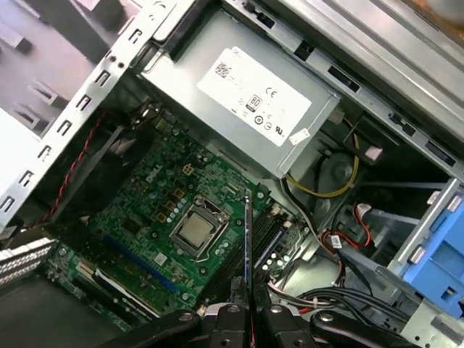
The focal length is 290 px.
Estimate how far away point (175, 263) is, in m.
0.356
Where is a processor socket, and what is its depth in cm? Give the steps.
Location: (204, 222)
Opposite edges: (185, 250), (215, 206)
Size in pixels = sqrt((215 - 185)^2 + (250 - 206)^2) = 53 px
Physical size: about 6.6 cm
Distance = focal length * physical size / size in pixels = 290 * 6.6 / 53 = 36.1 cm
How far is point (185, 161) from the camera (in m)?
0.359
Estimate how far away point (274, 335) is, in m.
0.090
